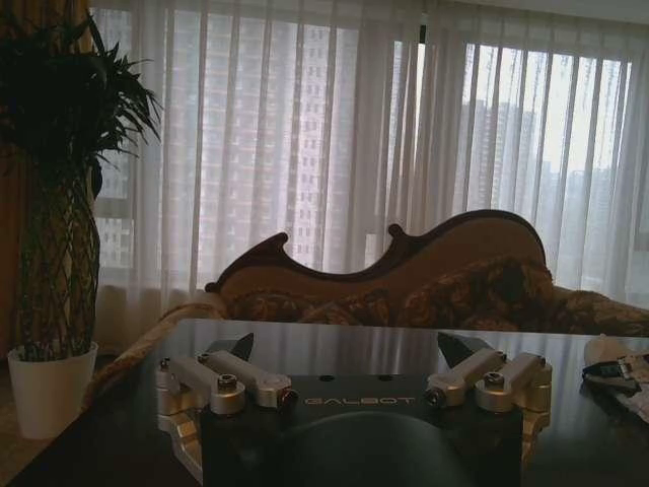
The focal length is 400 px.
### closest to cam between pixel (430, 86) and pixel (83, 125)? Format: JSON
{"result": "pixel (83, 125)"}

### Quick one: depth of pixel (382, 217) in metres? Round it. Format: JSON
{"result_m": 2.6}

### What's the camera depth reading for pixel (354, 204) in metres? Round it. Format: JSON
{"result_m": 2.5}

